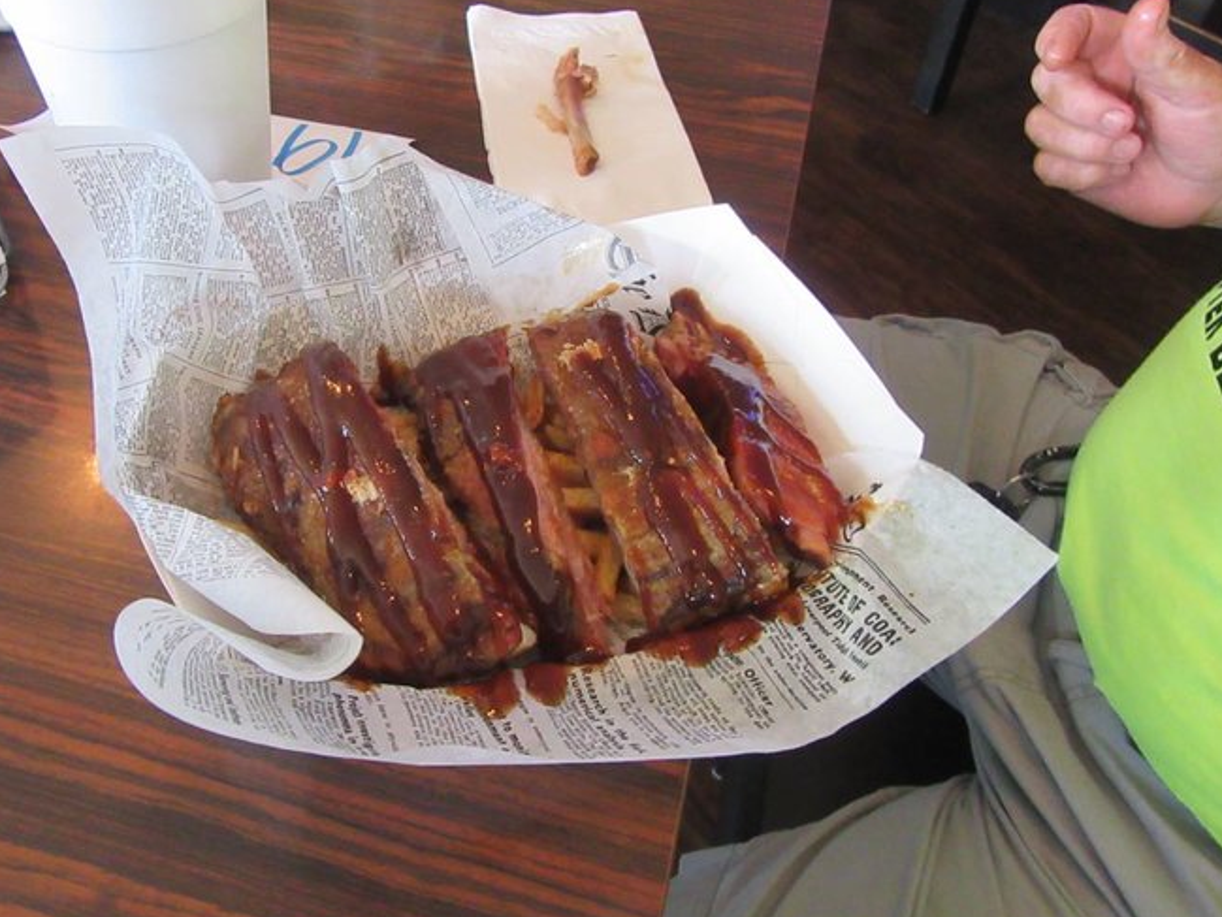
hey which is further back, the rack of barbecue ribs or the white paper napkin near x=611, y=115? Probably the white paper napkin.
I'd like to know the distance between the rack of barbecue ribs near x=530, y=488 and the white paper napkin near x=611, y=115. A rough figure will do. That's roughly 245 millimetres.
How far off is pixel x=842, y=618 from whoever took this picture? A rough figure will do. It's 525 millimetres away.
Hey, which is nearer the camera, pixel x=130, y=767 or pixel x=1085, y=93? Looks like pixel x=130, y=767.
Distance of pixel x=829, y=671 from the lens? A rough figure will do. The camera is 511 millimetres from pixel x=829, y=671.
